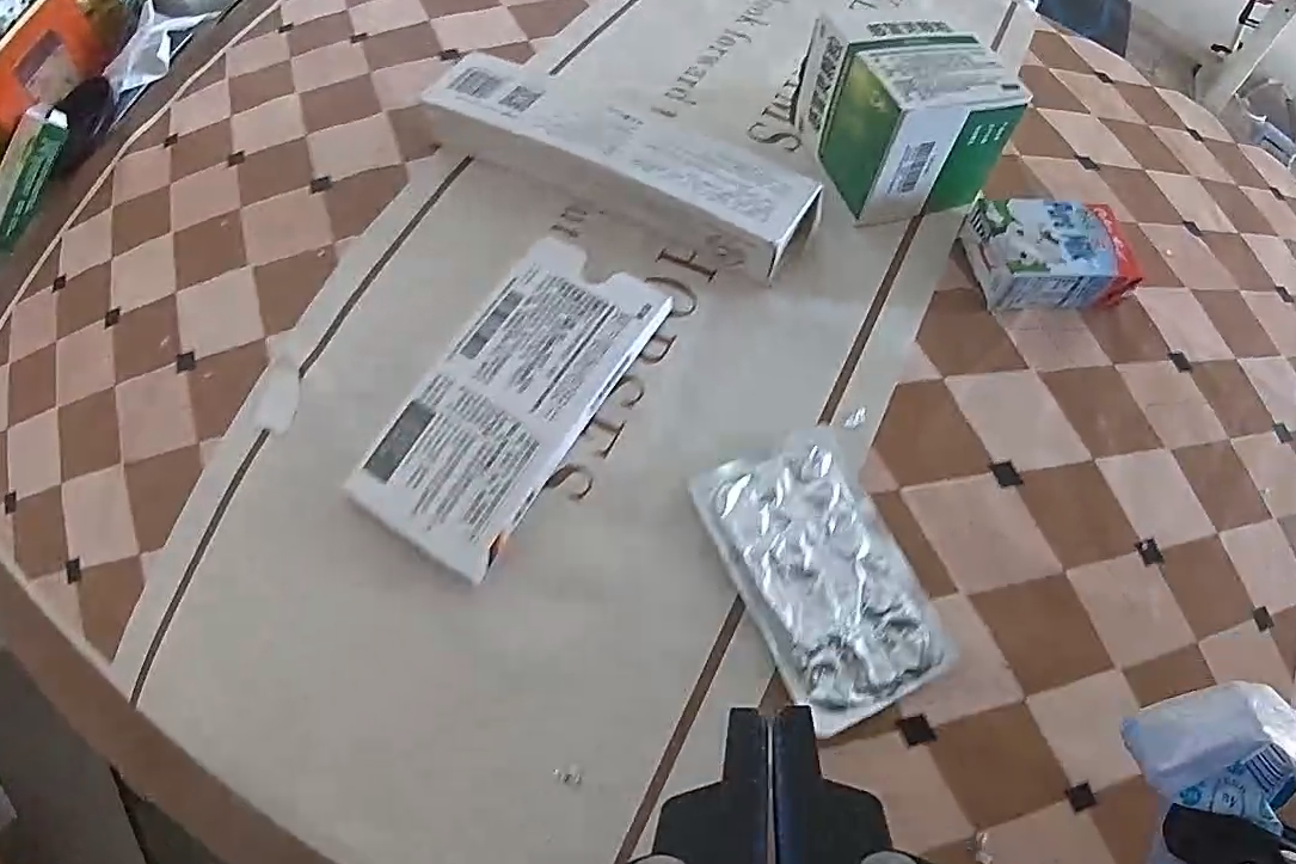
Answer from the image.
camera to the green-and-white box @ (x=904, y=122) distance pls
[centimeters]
The green-and-white box @ (x=904, y=122) sits about 28.8cm away.
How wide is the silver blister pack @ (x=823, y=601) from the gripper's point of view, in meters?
I'd estimate 0.069m.
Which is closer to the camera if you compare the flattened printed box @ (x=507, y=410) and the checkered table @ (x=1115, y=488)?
The flattened printed box.
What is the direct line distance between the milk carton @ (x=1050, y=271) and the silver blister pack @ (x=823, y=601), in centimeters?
Close to 20.1cm.
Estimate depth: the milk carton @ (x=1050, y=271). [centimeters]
It's about 32.7cm away.
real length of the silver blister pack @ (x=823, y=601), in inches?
4.5in end to end.
